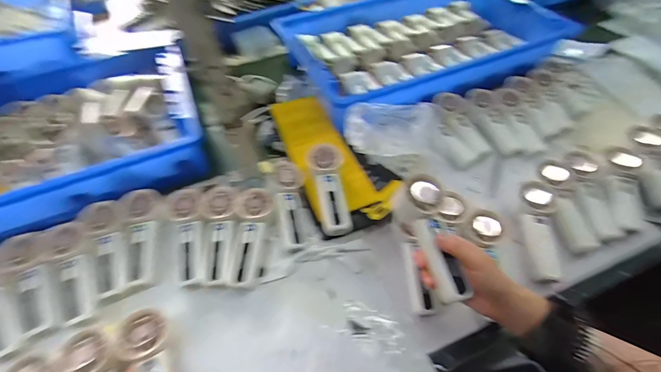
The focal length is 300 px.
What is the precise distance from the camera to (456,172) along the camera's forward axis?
0.585 meters

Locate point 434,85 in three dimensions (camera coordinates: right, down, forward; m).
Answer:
(0.240, -0.232, 0.696)

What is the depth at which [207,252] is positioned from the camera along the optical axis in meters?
0.466

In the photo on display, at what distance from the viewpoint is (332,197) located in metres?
0.483

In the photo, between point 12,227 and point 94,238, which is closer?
point 94,238

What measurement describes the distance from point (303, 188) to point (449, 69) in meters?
0.501

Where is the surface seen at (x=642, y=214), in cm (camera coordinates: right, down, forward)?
(57.9, 5.4, 55.9)

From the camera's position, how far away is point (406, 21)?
95.7 centimetres

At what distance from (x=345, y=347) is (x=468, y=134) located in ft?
1.548

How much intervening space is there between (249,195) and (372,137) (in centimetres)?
22.6

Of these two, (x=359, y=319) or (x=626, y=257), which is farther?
(x=626, y=257)

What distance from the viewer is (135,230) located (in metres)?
0.486

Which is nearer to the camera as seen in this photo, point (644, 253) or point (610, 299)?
point (644, 253)

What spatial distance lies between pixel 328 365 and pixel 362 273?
5.28 inches

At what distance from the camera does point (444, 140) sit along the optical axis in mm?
601

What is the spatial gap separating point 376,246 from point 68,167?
598mm

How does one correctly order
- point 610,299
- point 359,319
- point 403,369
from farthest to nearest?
point 610,299
point 359,319
point 403,369

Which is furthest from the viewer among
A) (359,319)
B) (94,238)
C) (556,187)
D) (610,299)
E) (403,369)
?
(610,299)

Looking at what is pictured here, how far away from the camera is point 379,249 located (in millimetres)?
476

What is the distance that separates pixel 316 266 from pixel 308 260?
0.016 m

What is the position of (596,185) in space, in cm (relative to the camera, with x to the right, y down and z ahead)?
(48.5, -0.1, 54.9)

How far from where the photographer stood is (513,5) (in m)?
0.989

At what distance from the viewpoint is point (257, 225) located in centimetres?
48.5
